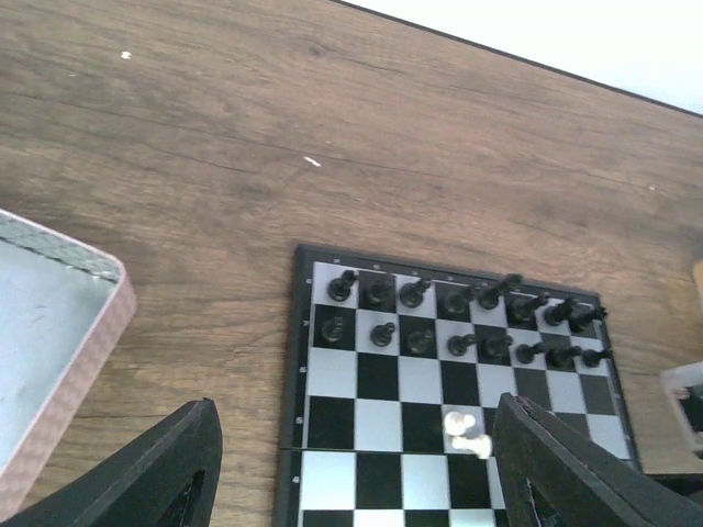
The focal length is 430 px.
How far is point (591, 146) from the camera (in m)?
0.523
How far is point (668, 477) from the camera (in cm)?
23.2
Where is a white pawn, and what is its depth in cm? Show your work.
Position in the image: (457, 422)
Edges: (444, 423), (475, 423)
Apparent size = 475 - 444 = 31 px
Real size: about 2.2 cm
Distance = focal length * real size / apparent size = 430 * 2.2 / 31 = 30.5 cm
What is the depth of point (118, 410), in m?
0.254
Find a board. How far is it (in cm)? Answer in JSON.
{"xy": [367, 456], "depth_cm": 27.0}
